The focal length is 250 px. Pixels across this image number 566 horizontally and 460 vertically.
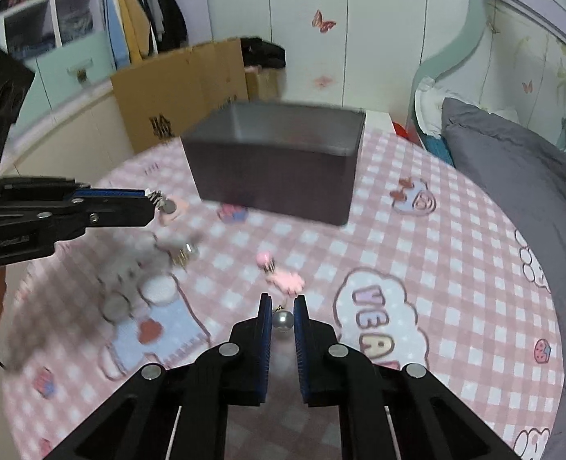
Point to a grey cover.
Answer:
(527, 169)

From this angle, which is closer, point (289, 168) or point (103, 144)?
point (289, 168)

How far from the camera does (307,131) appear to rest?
24.3cm

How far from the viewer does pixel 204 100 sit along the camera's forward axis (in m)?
0.705

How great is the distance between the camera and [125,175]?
28.5 cm

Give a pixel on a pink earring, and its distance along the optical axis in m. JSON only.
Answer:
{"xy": [281, 273], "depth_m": 0.165}

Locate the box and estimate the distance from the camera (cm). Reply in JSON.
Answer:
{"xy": [277, 169], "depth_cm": 17.9}

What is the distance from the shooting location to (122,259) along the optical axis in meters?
0.186

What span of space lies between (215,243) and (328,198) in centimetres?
9.3

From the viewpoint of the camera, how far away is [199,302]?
0.518 feet

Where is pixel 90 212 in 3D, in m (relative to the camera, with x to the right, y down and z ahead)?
(-0.099, -0.010, 0.103)

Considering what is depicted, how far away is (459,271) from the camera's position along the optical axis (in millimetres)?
161

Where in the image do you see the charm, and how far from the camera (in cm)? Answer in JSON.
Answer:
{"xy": [167, 207], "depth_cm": 14.4}

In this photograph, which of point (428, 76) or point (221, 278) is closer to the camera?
point (221, 278)

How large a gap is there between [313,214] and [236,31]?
55.30 inches

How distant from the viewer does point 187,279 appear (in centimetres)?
17.1

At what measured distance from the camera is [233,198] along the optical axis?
0.217 meters

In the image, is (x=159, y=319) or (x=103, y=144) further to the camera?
(x=103, y=144)

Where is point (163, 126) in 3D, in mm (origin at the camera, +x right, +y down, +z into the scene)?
(-441, -387, 811)

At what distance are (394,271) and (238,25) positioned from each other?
1.465 meters

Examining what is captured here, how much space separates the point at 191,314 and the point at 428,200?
0.753 ft

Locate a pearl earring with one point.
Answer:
[282,321]
